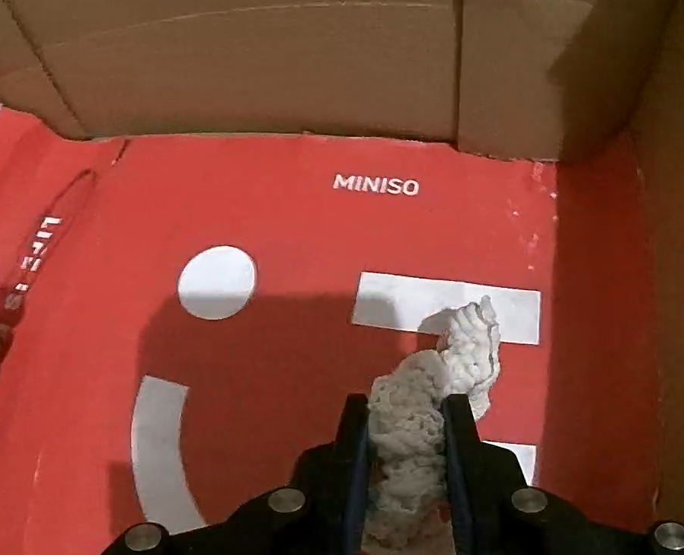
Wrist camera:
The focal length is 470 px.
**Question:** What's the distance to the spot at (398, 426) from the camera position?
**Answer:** 10.3 cm.

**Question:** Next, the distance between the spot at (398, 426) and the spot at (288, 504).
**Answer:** The distance is about 3.7 cm.

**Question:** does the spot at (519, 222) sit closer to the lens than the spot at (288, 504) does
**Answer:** no

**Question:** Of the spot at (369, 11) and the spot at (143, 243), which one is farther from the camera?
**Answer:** The spot at (143, 243).

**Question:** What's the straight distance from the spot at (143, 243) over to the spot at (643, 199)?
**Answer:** Roughly 19.9 cm.

